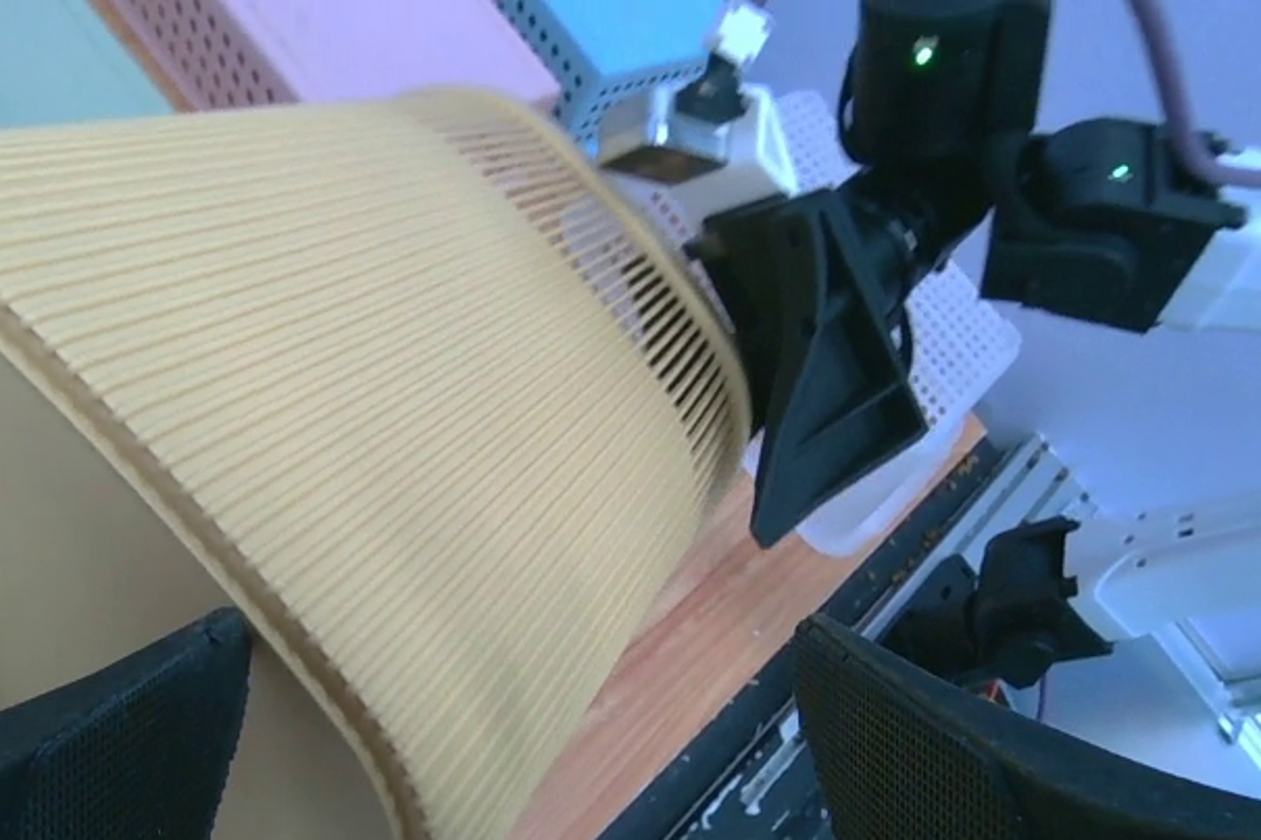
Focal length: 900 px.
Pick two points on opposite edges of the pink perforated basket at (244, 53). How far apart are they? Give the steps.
Real size ≈ 25.5 cm
Opposite edges: (151, 55), (534, 55)
Size in pixels = 534 - 151 = 383 px
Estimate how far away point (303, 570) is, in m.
0.153
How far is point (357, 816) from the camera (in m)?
0.157
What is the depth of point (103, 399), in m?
0.144
